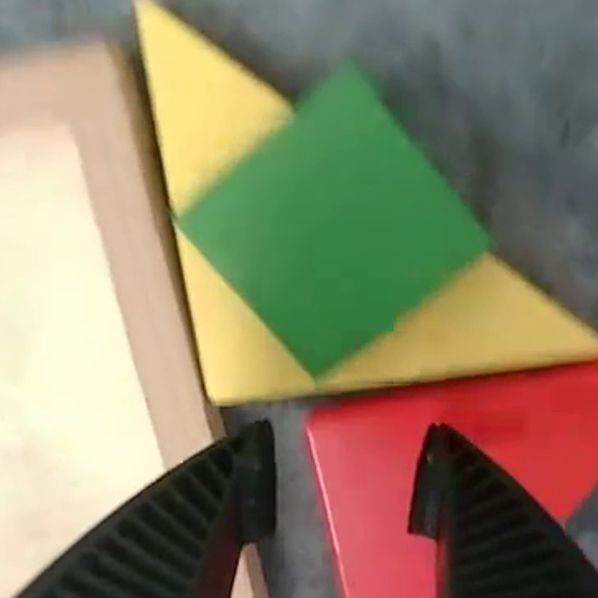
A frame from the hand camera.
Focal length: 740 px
(1) Asked which side of the yellow triangle at 488,322 the green square is on, which answer would be the truth, left or right?
(A) left
(B) right
Solution: A
(2) If I put my fingers on the left side of the red triangle at 557,425, from the camera's view, are they between the red triangle at 557,425 and the green square?
(A) yes
(B) no
Solution: A
(3) Would the yellow triangle at 488,322 be cut away before the middle if you cropped the photo bit by bit from its left side?
(A) yes
(B) no
Solution: B
